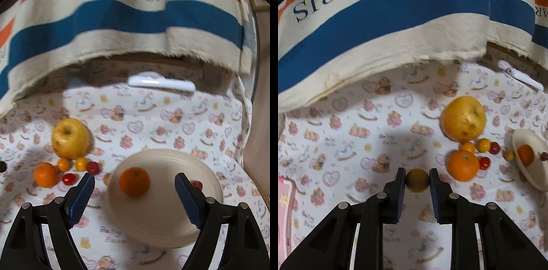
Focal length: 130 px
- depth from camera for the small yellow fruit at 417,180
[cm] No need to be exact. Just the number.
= 11
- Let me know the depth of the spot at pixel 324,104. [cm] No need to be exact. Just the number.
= 21
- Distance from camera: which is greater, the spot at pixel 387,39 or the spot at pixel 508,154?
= spot at pixel 508,154
